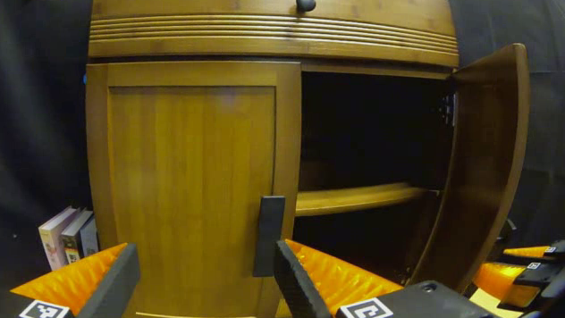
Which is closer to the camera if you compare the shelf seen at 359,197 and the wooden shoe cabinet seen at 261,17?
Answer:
wooden shoe cabinet
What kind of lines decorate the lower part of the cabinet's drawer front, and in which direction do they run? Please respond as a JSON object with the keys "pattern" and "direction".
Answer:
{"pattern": "parallel grooves", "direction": "horizontal"}
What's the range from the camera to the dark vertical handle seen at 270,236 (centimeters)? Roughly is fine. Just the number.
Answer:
36
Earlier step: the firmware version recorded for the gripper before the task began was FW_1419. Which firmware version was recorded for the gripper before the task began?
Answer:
The firmware version recorded for the gripper was FW_1419.
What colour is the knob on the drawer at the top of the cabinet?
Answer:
Black or very dark
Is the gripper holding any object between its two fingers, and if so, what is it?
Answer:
The gripper is not holding any object between its fingers.
